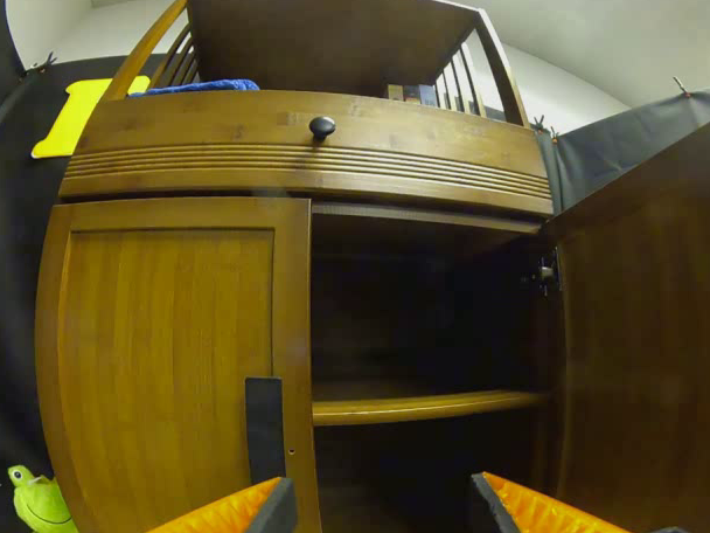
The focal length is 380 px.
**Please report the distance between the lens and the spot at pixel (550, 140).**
124.5 cm

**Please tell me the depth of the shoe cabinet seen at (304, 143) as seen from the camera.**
36.9 cm

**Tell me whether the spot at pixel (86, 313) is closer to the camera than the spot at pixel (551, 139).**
yes

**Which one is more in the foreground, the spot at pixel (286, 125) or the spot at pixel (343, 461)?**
the spot at pixel (286, 125)

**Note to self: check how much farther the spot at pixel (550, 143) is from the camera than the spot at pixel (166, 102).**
88.2 cm

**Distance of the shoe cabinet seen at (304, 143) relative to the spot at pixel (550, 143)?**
125.2 cm

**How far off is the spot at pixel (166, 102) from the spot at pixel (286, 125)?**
15.4 cm

